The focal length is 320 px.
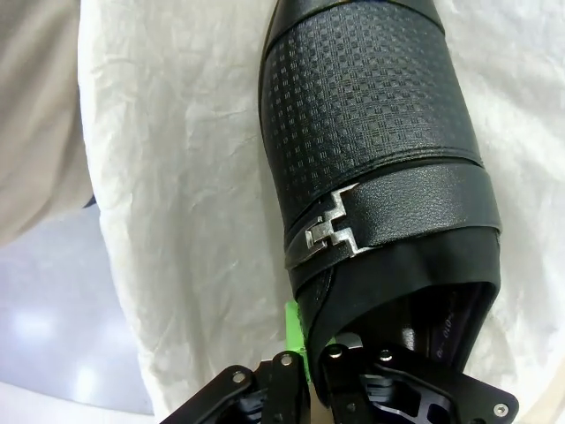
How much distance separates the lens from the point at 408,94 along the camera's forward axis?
0.351 feet

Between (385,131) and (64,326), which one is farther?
(64,326)

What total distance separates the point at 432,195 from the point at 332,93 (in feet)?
0.173

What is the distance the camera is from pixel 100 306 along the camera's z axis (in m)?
1.210

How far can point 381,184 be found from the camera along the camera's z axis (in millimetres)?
103

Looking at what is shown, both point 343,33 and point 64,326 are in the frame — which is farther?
point 64,326

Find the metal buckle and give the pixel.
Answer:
[328,231]

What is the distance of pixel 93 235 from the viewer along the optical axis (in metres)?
1.101

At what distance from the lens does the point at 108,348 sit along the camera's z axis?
129.3 cm

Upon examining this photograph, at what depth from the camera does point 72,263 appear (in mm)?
1138

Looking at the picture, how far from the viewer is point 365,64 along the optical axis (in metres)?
0.109

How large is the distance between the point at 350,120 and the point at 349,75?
0.062 ft

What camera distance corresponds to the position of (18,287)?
3.821ft

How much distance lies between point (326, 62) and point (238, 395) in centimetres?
12.6

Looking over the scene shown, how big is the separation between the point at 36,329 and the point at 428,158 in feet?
6.180

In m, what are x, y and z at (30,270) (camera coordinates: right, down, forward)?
(-1.210, 0.194, 1.138)

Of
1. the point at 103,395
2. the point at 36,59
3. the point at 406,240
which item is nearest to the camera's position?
the point at 406,240

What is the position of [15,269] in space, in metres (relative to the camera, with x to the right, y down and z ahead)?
(-1.325, 0.196, 1.130)
